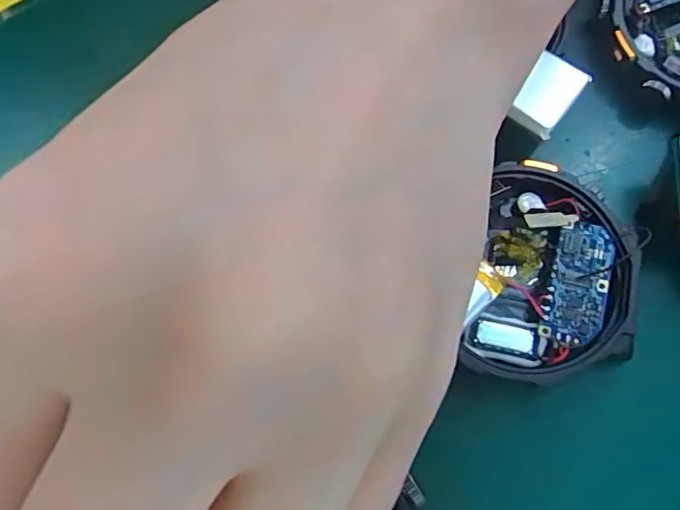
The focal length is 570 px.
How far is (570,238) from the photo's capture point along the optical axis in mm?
124

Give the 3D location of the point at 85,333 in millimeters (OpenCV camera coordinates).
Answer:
(-24, 7, 59)

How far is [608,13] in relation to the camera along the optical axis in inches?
5.52

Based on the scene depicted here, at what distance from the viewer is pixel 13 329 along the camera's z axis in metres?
0.060

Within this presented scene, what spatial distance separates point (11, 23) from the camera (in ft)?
0.505

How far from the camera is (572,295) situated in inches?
4.68

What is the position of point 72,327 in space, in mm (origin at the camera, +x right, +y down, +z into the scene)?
(-26, 7, 59)

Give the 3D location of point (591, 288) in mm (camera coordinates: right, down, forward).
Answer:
(54, 7, 118)

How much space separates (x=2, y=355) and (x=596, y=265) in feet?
0.350

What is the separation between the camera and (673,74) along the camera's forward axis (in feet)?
0.428

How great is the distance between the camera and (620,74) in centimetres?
14.0

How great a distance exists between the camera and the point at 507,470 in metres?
0.176

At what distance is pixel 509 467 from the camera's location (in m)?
0.175
